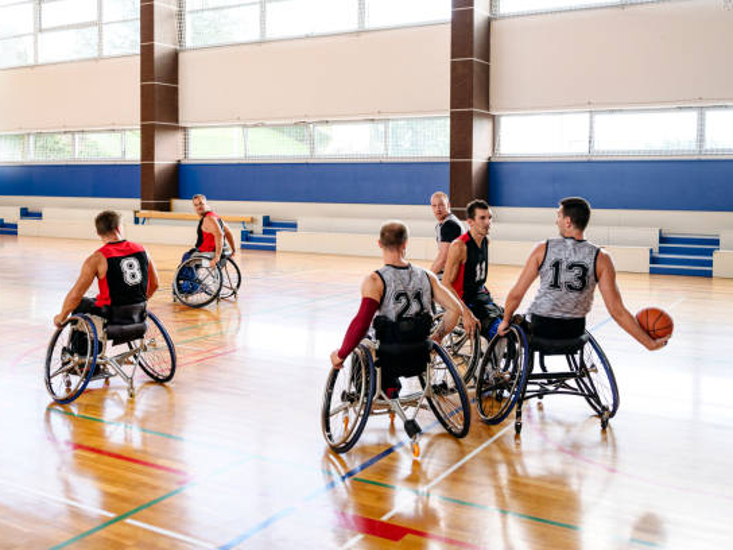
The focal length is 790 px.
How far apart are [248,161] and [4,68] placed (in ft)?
26.4

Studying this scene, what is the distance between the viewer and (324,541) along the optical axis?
2917 millimetres

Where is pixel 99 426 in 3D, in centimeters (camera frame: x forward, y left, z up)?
(428, 146, -83)

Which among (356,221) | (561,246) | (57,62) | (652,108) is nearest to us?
(561,246)

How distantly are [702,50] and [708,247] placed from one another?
316cm

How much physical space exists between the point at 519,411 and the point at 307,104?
13.1 m

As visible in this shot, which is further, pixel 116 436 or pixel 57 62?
pixel 57 62

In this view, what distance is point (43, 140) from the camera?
20443mm

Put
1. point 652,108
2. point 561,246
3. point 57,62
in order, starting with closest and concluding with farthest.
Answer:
point 561,246 → point 652,108 → point 57,62

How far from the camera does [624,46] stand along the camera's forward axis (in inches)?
522

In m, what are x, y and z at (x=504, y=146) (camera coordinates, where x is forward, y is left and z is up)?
(14.89, -2.61, 2.43)

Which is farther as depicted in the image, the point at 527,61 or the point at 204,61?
the point at 204,61

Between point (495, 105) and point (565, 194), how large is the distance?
6.84ft

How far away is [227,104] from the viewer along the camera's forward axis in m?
17.4

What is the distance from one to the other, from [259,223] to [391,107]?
12.7 feet

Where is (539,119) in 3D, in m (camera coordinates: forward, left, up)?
(14.47, -3.18, 2.86)

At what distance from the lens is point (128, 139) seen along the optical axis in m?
19.0

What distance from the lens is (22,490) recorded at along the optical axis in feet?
11.1

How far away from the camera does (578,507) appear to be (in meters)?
3.24

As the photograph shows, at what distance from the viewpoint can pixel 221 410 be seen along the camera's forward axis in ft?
15.2

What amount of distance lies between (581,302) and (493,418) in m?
0.78

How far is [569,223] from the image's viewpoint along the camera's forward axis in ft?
13.4

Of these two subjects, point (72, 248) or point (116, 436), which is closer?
point (116, 436)
